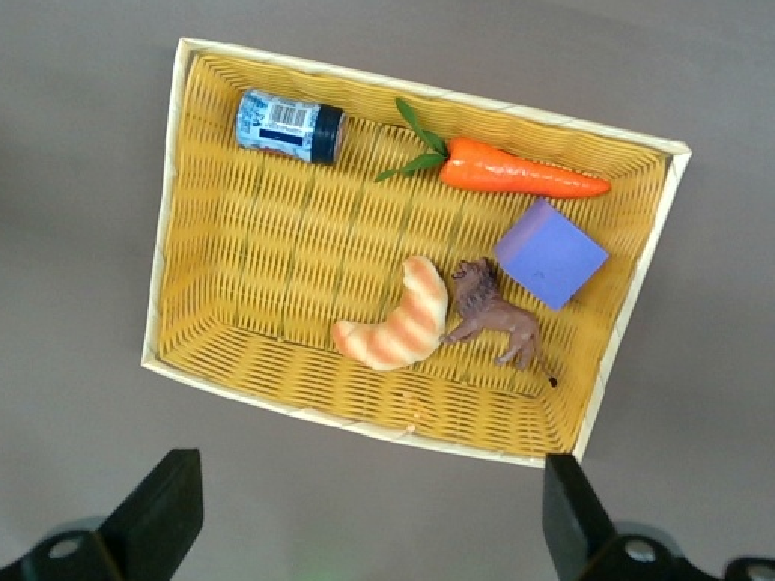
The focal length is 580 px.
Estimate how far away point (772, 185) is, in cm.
48.6
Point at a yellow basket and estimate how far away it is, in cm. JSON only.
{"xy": [279, 247], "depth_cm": 52.3}
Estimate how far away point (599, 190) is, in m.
0.478
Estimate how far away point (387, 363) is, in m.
0.510
